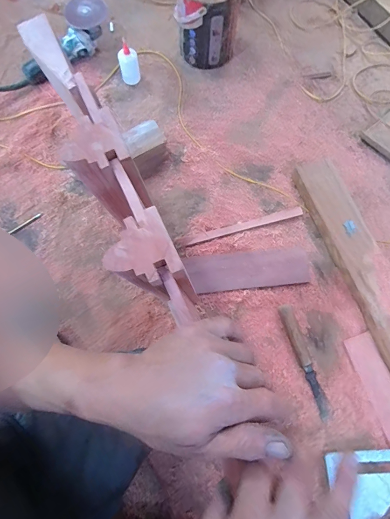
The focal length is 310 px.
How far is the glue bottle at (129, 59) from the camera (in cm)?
93.3
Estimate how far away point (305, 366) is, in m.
0.71
